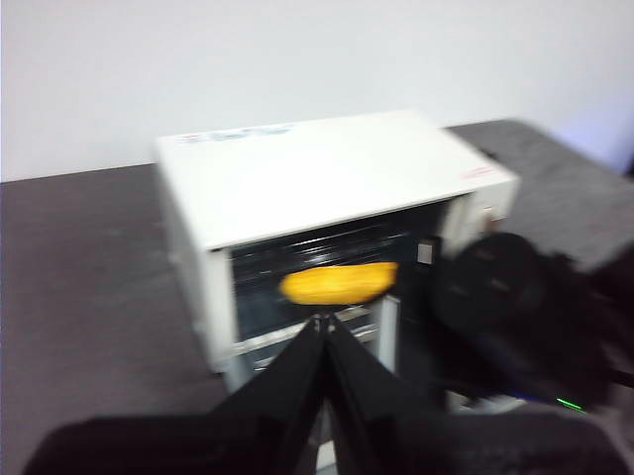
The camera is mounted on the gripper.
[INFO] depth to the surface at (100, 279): 60.2 centimetres.
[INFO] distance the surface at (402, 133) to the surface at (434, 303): 36.2 centimetres.
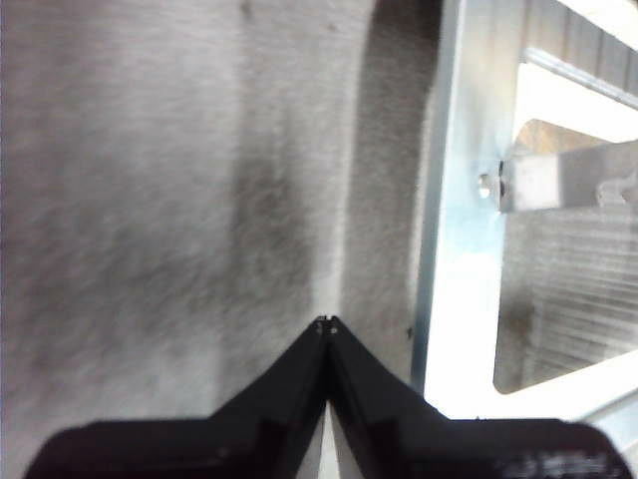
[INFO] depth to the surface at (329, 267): 15.5 centimetres.
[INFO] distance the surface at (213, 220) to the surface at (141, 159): 2.5 centimetres.
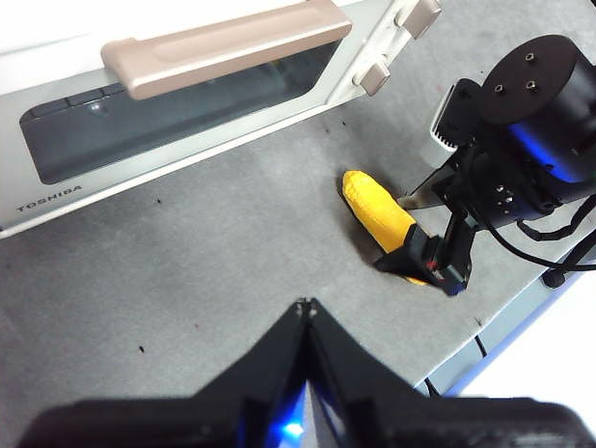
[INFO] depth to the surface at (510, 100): 27.3 centimetres.
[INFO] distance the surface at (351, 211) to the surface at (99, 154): 24.0 centimetres.
